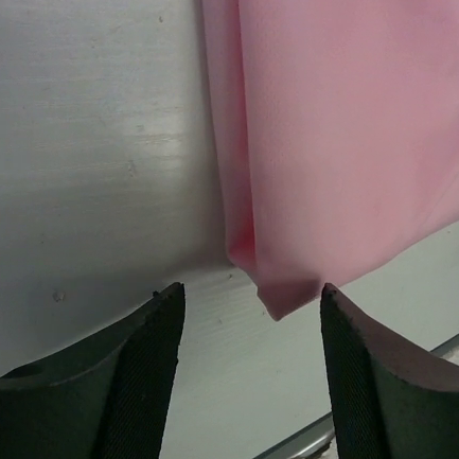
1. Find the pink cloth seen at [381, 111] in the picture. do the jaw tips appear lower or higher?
lower
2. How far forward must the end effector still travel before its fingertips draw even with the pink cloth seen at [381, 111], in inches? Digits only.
2.2
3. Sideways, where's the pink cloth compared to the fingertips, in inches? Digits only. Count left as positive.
-1.9
